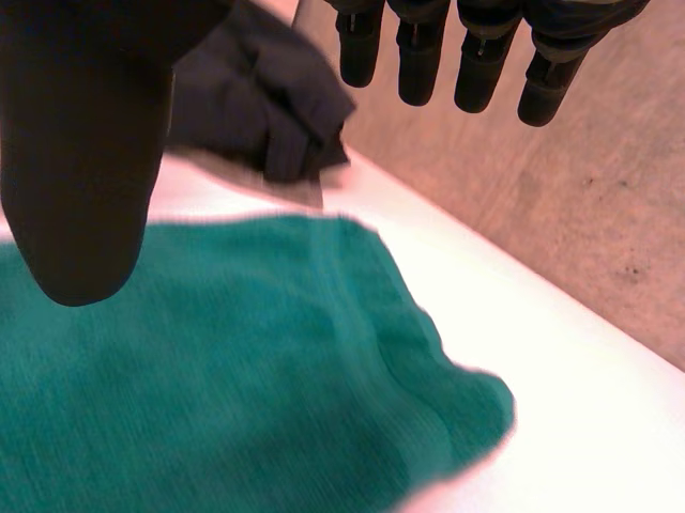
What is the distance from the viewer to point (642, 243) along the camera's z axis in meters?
0.548

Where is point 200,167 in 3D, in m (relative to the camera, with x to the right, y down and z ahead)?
(-0.162, -0.101, 0.494)

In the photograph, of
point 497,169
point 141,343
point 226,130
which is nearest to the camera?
point 141,343

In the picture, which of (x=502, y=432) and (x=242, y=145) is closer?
(x=502, y=432)

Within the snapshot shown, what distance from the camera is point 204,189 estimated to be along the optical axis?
460 millimetres

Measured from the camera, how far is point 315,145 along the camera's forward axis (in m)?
0.526

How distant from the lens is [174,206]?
0.415 meters

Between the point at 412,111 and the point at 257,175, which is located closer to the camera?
the point at 257,175

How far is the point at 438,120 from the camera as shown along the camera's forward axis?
2.345 feet

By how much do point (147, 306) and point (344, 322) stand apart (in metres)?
0.144

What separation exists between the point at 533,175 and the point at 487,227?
10.5 cm

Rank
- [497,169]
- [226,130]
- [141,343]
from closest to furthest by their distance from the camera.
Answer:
[141,343] → [226,130] → [497,169]

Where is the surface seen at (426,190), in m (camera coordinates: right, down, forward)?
(0.155, -0.110, 0.747)

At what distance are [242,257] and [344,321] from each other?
0.345 ft

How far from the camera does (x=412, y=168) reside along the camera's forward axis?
29.93 inches

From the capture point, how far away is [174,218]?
0.398 m

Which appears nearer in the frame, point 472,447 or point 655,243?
point 472,447

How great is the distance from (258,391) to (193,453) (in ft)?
0.175

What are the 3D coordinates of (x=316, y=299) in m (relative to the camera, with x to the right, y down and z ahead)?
(-0.018, 0.039, 0.349)

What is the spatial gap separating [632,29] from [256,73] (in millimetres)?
470

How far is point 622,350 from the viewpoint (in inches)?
20.86

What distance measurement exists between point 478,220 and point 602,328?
238 mm

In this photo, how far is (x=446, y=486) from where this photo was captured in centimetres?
29.4
